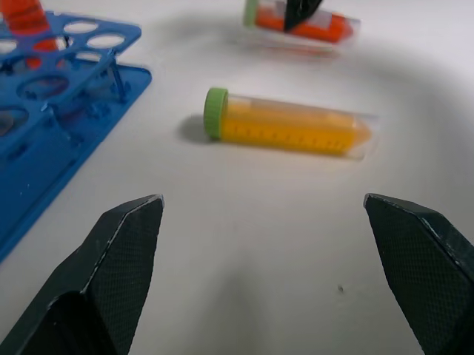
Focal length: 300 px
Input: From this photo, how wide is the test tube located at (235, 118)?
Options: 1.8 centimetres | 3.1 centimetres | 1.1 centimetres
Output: 3.1 centimetres
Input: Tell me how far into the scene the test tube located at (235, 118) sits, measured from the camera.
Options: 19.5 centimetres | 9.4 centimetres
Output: 19.5 centimetres
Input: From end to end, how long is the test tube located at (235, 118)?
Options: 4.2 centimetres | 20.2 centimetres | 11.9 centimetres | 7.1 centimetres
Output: 11.9 centimetres
